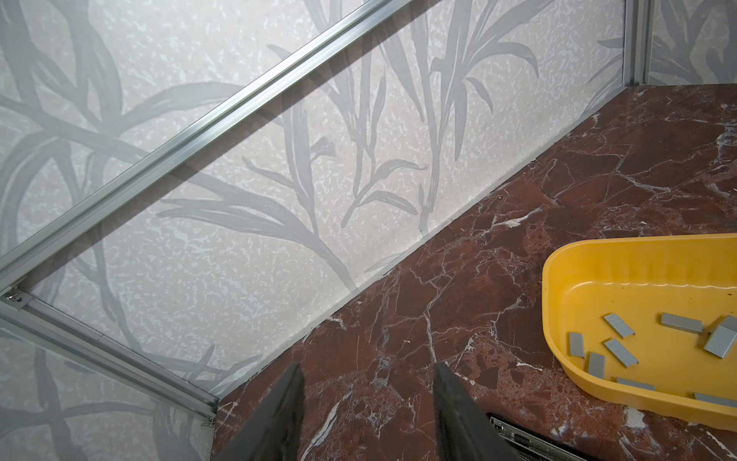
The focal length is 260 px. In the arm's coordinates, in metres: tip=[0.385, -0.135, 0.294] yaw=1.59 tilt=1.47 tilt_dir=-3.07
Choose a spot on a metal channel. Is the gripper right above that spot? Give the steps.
Metal channel: pixel (518, 435)
Going straight down, the gripper lands: below the picture
Gap right in the picture ≈ 0.039 m
Gap up in the picture ≈ 0.057 m
Picture right, in the arm's axes = (cos(yaw), sin(yaw)) = (cos(1.59), sin(1.59)) = (-0.019, 1.000)
Picture up, in the arm's axes = (-sin(yaw), cos(yaw)) = (-1.000, -0.019)
Move = gap right × picture right + gap up × picture up = 0.039 × (-0.019, 1.000) + 0.057 × (-1.000, -0.019) = (-0.058, 0.038) m
Goal = tip + move = (0.385, -0.135) + (-0.058, 0.038) = (0.327, -0.097) m
Length of the move = √((-0.058)² + 0.038²) = 0.069 m
Lined up (within 0.02 m)? 0.069 ≥ 0.02, so no
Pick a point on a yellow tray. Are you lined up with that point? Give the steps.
Yellow tray: pixel (559, 304)
Going straight down, the gripper lands: below the picture
Gap right in the picture ≈ 0.147 m
Gap up in the picture ≈ 0.177 m
Picture right, in the arm's axes = (cos(yaw), sin(yaw)) = (cos(1.59), sin(1.59)) = (-0.019, 1.000)
Picture up, in the arm's axes = (-sin(yaw), cos(yaw)) = (-1.000, -0.019)
Move = gap right × picture right + gap up × picture up = 0.147 × (-0.019, 1.000) + 0.177 × (-1.000, -0.019) = (-0.180, 0.144) m
Goal = tip + move = (0.385, -0.135) + (-0.180, 0.144) = (0.205, 0.009) m
Length of the move = √((-0.180)² + 0.144²) = 0.231 m
Lined up (within 0.02 m)? 0.231 ≥ 0.02, so no
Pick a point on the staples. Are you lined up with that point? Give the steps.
Staples: pixel (618, 325)
Going straight down, the gripper lands: below the picture
Gap right in the picture ≈ 0.186 m
Gap up in the picture ≈ 0.134 m
Picture right, in the arm's axes = (cos(yaw), sin(yaw)) = (cos(1.59), sin(1.59)) = (-0.019, 1.000)
Picture up, in the arm's axes = (-sin(yaw), cos(yaw)) = (-1.000, -0.019)
Move = gap right × picture right + gap up × picture up = 0.186 × (-0.019, 1.000) + 0.134 × (-1.000, -0.019) = (-0.138, 0.183) m
Goal = tip + move = (0.385, -0.135) + (-0.138, 0.183) = (0.247, 0.048) m
Length of the move = √((-0.138)² + 0.183²) = 0.229 m
Lined up (within 0.02 m)? 0.229 ≥ 0.02, so no
